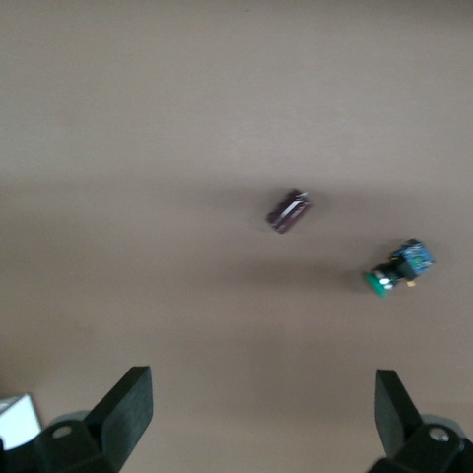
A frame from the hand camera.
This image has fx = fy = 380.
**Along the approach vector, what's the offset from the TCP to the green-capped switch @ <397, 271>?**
300 millimetres forward.

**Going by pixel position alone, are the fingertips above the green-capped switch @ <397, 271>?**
No.

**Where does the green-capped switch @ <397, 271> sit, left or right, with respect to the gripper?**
For the green-capped switch @ <397, 271>, it's right.

